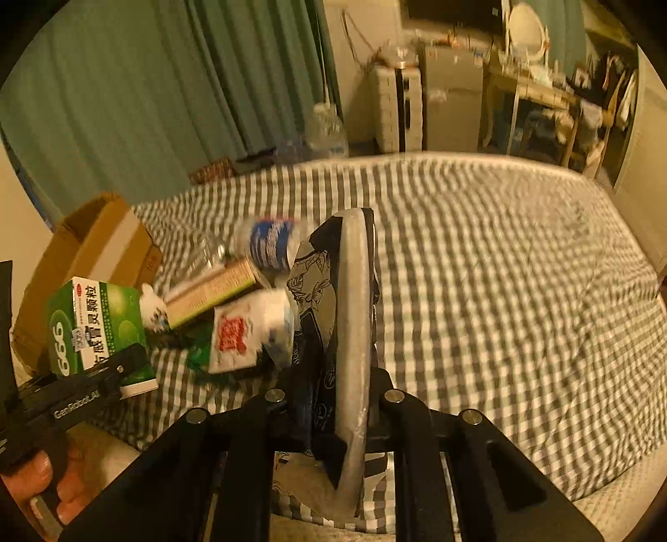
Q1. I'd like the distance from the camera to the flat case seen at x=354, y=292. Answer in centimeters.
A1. Around 8.1 cm.

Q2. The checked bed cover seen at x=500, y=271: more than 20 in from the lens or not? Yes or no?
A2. No.

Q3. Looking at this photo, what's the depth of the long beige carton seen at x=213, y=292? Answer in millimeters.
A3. Around 229 mm.

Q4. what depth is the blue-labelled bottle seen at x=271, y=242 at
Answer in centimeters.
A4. Around 26.4 cm.

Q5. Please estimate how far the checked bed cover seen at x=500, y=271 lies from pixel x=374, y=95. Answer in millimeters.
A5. Around 1523 mm.

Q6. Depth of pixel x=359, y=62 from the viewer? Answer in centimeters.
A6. Around 125.6 cm.

